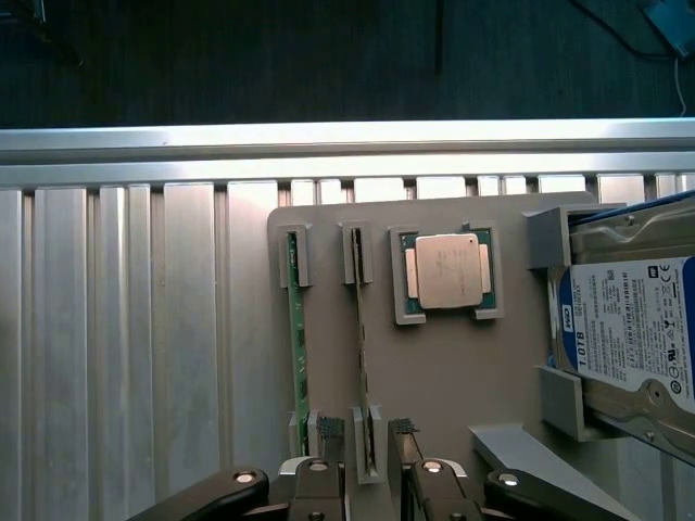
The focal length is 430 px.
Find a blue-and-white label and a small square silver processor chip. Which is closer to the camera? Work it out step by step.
Blue-and-white label: pixel (626, 312), depth ≈ 19.1 cm
Small square silver processor chip: pixel (447, 259), depth ≈ 24.9 cm
Depths: 19.1 < 24.9
Closer: blue-and-white label
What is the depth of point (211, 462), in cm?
25.8
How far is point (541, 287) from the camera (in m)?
0.265
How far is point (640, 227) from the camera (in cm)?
18.0
